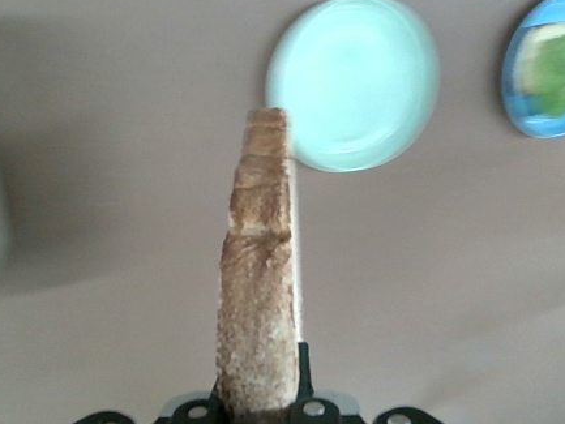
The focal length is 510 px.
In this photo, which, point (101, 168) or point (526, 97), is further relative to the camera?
point (526, 97)

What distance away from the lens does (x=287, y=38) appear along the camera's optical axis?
52.3 cm

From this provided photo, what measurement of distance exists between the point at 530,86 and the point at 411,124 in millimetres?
182

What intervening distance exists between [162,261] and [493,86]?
1.574ft

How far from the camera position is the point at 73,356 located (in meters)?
0.593

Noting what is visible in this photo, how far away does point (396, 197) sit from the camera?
26.25 inches

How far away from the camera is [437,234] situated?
2.342ft

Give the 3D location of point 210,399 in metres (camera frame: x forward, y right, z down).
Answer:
(0.125, -0.017, 0.045)

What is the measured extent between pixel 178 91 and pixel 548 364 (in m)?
0.821

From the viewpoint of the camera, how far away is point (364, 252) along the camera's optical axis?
681 millimetres

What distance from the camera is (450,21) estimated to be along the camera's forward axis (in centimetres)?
59.8

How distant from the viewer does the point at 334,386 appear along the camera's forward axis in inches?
29.55

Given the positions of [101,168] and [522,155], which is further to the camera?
[522,155]

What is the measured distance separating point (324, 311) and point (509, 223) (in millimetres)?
316

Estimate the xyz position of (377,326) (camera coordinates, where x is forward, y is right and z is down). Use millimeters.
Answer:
(738, 138, 165)

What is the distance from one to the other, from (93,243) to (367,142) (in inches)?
13.12

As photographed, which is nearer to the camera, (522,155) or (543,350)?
(522,155)

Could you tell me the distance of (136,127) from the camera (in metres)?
0.521

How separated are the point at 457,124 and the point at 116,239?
0.448m

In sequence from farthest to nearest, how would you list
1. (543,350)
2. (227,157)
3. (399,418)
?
(543,350), (227,157), (399,418)

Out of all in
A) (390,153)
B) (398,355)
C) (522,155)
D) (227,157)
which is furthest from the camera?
(398,355)

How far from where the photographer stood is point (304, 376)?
13.9cm

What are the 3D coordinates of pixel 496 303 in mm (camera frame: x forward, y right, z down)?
(808, 344, 147)
